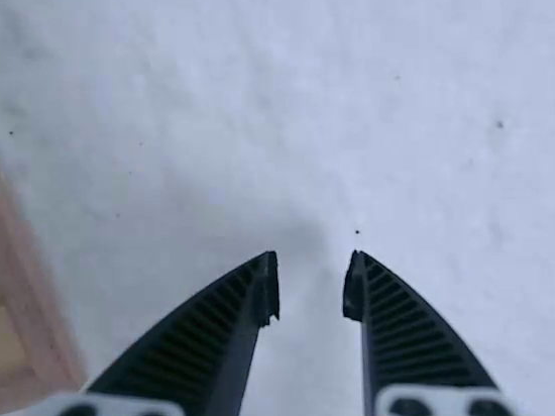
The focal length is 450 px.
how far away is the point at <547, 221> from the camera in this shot about 13.2 centimetres
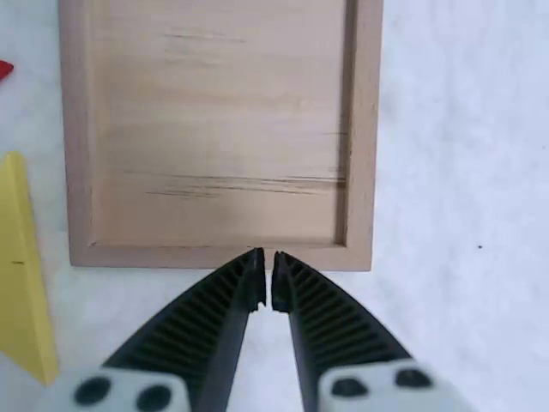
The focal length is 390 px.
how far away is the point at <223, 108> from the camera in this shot about 15.3 centimetres
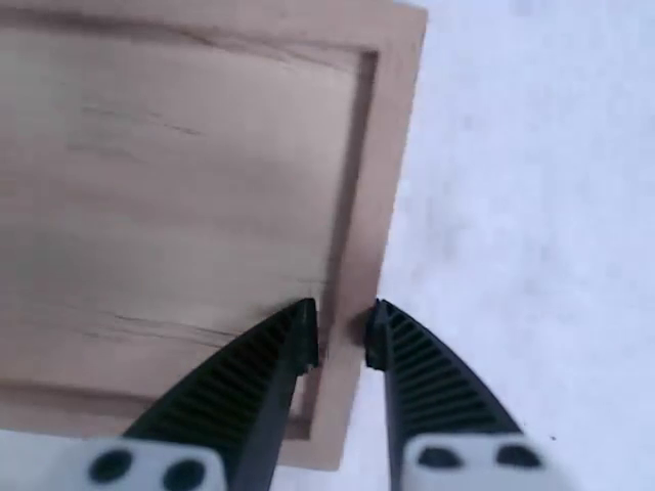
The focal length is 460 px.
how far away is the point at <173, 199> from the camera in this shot about 11.6 centimetres
